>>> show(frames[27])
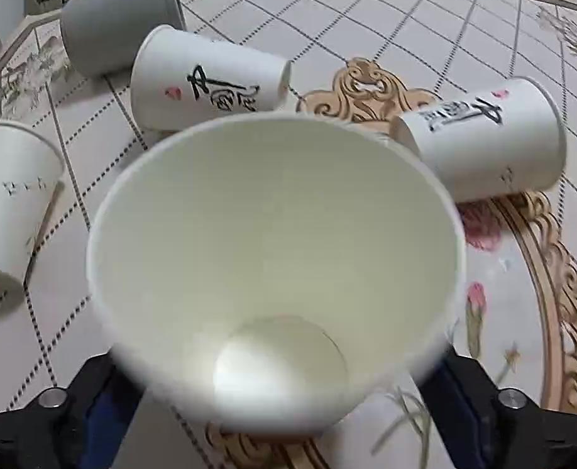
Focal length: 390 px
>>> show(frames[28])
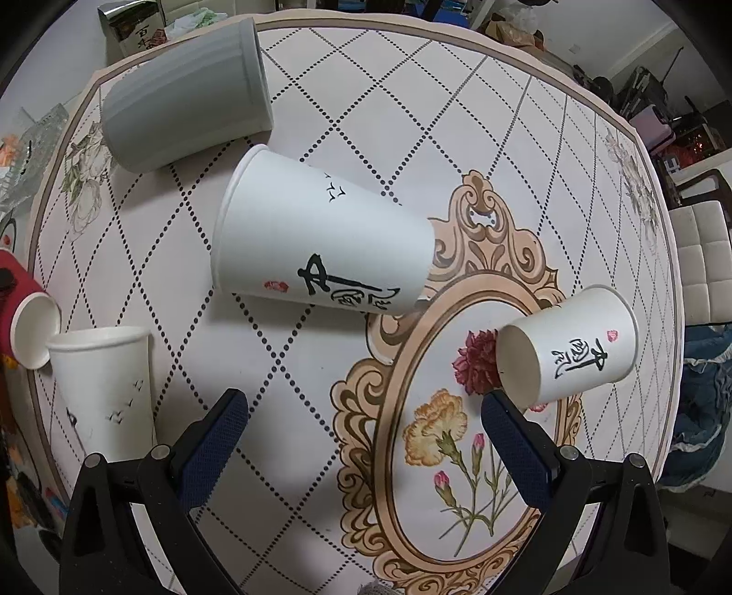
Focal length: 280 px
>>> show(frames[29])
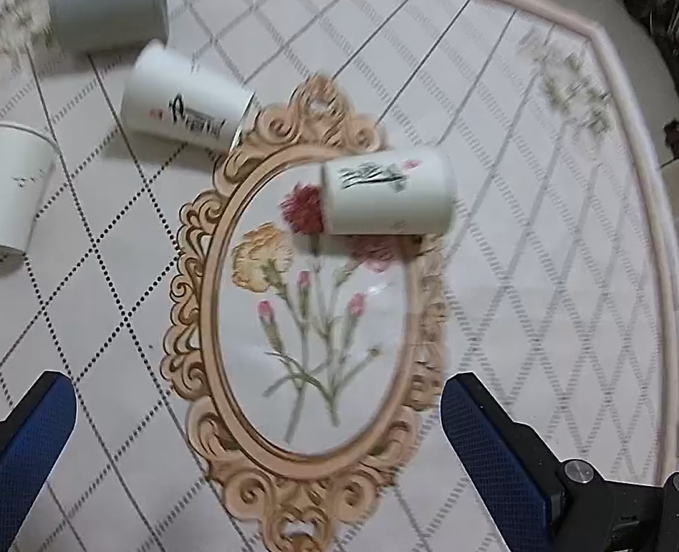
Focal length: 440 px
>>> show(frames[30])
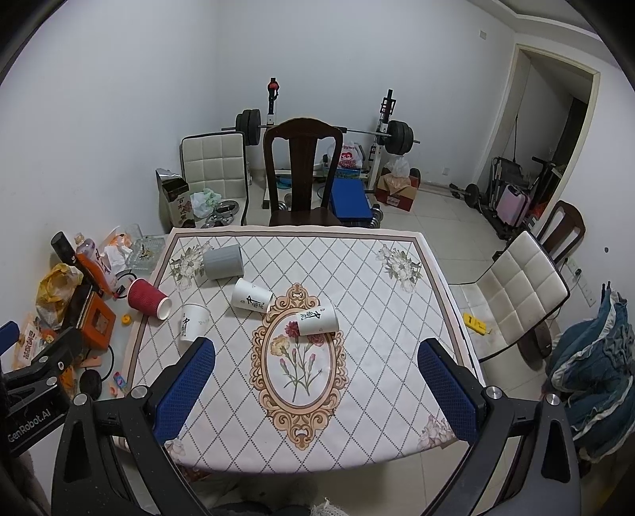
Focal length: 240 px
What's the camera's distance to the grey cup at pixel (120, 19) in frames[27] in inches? 9.9 in
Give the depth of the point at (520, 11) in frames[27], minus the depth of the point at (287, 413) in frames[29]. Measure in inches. 2.3 in
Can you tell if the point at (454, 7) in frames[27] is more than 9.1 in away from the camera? Yes
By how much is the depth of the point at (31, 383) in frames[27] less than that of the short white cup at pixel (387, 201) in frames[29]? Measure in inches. 5.1 in
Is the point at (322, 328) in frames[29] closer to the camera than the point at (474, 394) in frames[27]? No
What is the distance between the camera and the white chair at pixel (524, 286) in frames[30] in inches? 31.9 in
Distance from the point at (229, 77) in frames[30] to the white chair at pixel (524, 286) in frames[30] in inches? 100.3 in
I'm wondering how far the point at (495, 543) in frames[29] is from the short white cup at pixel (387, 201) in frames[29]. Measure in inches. 11.8 in
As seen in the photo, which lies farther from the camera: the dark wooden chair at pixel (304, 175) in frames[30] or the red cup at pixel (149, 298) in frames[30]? The dark wooden chair
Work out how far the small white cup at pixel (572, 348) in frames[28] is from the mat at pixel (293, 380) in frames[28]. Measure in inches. 6.3 in
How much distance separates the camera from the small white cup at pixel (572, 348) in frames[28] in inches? 4.8 in
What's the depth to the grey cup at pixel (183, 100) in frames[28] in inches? 3.7 in
